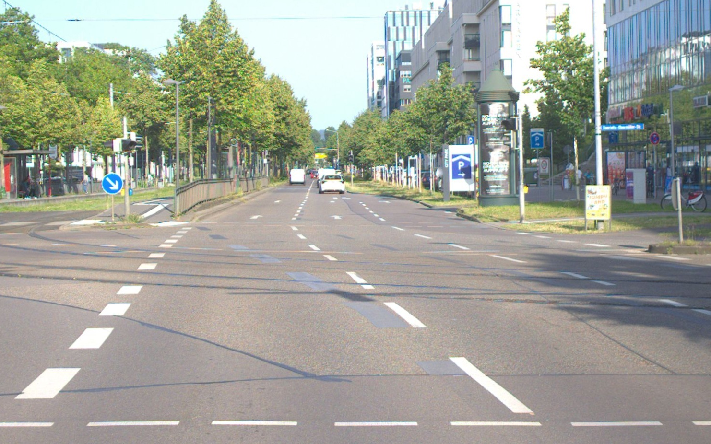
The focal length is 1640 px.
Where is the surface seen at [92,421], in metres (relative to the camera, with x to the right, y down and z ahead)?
(-1.57, 1.19, 9.82)

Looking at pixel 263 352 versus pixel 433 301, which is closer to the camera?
pixel 263 352

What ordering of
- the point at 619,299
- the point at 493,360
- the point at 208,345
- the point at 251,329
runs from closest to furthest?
the point at 493,360 < the point at 208,345 < the point at 251,329 < the point at 619,299

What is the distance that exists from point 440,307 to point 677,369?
17.0 ft

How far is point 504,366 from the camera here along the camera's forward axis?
1244 centimetres

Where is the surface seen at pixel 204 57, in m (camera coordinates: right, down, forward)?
(-6.06, -6.55, 65.63)

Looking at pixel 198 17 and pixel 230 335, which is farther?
pixel 198 17

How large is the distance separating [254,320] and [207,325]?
22.4 inches

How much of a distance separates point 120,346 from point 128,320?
7.61ft

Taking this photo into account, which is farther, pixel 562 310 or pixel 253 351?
pixel 562 310

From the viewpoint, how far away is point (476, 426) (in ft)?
31.6

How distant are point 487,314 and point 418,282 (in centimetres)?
491

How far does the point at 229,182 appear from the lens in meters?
73.0

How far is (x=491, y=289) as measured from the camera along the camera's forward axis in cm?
2014

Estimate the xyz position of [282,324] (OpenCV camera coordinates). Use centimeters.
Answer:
(-69, 97, 1557)

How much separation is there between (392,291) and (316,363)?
7.02 metres

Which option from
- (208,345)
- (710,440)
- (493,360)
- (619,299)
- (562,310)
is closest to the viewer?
(710,440)

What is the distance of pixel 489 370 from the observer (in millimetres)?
12113

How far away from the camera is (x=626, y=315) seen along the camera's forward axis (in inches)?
640

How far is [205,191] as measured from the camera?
58.7m

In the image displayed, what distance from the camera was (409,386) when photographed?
11358 millimetres

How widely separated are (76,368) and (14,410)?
7.04 ft

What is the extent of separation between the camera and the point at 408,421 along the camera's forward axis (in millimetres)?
9803
